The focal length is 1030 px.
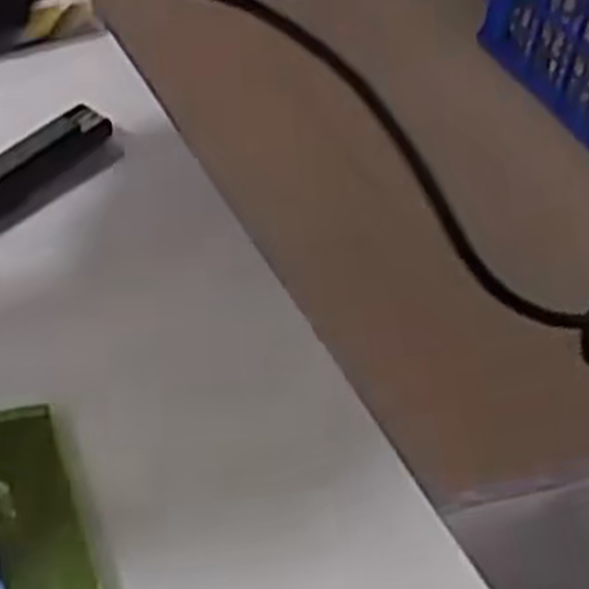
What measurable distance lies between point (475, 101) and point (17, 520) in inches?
39.07

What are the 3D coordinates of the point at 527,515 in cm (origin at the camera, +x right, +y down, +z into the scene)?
(9.4, 8.9, 45.8)

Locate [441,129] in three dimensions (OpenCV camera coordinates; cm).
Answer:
(16.3, -18.5, 115.9)

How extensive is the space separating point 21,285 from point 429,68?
2.902 ft

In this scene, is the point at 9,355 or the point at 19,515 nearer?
the point at 19,515

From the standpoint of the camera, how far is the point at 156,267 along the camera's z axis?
0.297m

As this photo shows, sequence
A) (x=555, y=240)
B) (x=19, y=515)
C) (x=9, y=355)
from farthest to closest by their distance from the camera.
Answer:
(x=555, y=240)
(x=9, y=355)
(x=19, y=515)

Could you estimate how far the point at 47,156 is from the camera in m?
0.304

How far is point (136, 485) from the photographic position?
24.5 cm

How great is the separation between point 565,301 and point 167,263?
1051 mm

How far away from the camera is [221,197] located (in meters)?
0.316

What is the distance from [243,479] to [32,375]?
60mm

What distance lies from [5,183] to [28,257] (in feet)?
0.088

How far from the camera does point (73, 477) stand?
0.243m

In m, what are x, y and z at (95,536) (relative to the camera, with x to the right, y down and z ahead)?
(-0.044, 0.053, 0.234)

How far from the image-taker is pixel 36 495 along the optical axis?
0.237m

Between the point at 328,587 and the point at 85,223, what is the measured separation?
12.3 cm

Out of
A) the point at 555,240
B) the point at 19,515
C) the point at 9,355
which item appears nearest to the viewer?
the point at 19,515

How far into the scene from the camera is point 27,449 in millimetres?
244

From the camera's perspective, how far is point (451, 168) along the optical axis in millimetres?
1190

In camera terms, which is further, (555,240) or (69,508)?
(555,240)

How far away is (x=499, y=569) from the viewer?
1.414ft
